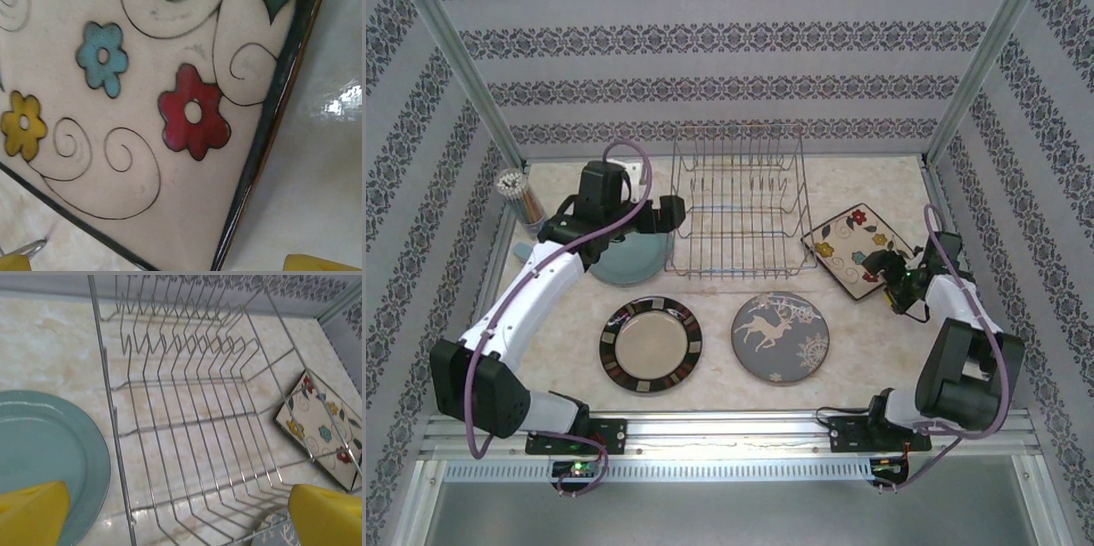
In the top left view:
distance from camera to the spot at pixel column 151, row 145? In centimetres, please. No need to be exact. 15
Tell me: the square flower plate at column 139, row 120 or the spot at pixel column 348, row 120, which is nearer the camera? spot at pixel column 348, row 120
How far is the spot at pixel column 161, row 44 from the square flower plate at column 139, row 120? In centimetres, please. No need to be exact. 4
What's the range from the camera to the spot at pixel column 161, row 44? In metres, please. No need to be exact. 0.13
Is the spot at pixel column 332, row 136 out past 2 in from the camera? Yes
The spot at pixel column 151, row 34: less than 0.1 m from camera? No
